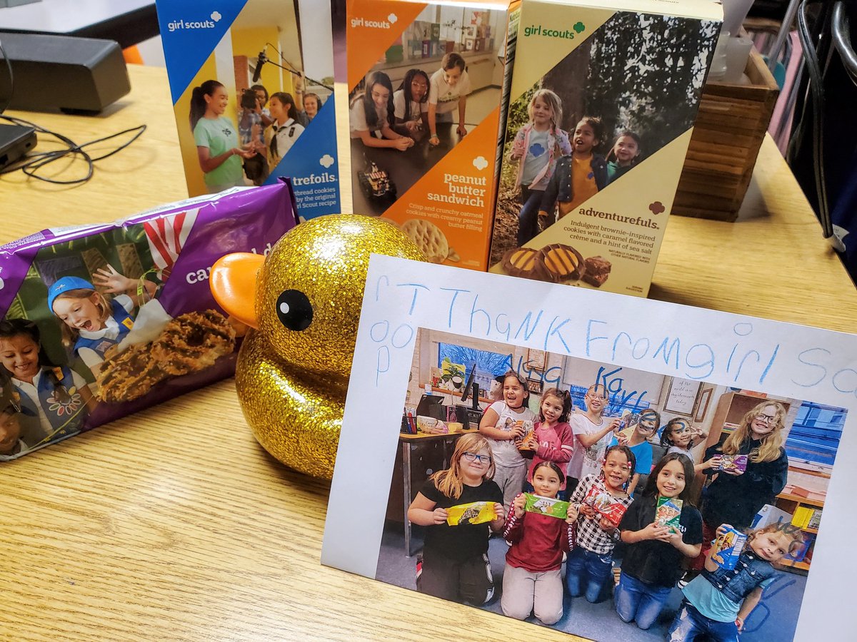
camera to the wooden pencil holder distance pls
~64.6 centimetres.
